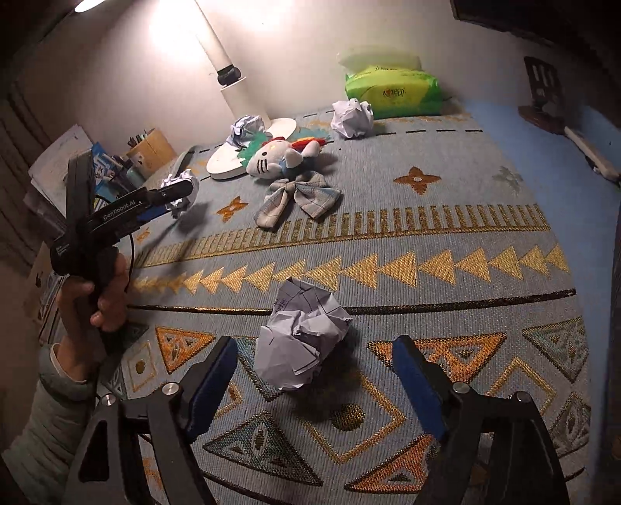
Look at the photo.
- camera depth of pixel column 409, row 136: 23.6cm
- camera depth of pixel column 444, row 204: 16.9cm
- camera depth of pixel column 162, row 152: 37.8cm
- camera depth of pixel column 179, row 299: 20.6cm
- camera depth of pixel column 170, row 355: 17.3cm
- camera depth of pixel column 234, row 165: 29.0cm
